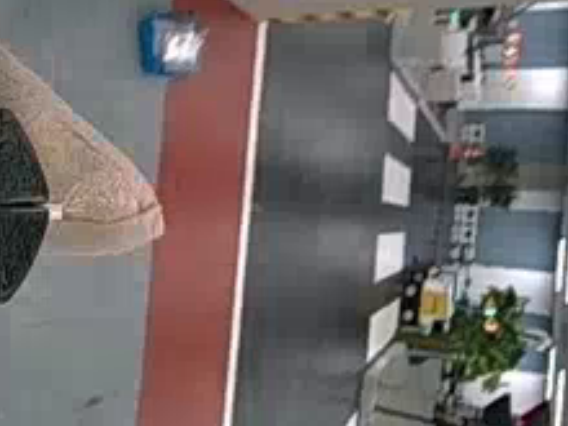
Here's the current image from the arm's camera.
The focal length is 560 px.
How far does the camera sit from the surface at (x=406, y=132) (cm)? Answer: 775.7
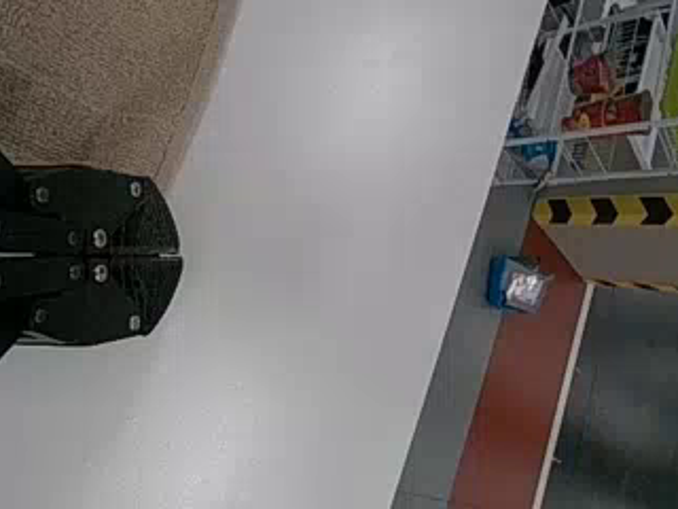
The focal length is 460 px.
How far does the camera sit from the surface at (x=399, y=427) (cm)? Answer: 35.1
